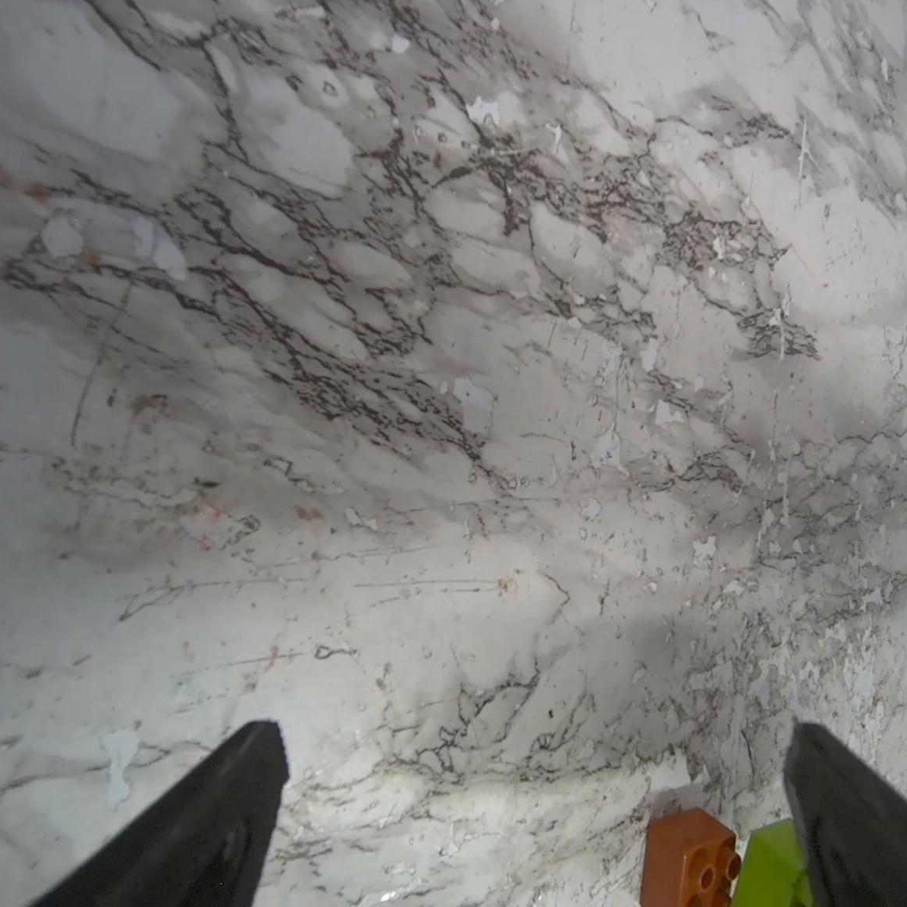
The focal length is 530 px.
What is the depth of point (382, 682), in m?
0.15
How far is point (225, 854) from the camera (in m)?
0.08
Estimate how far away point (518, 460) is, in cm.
17.8
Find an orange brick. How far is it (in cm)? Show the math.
Pixel: (691, 857)
Endpoints: (645, 857), (740, 857)
Span in pixels = 740 - 645 = 95 px
Real span ≈ 3.6 cm
Depth = focal length × real span / span in pixels = 530 × 3.6 / 95 = 20.1 cm
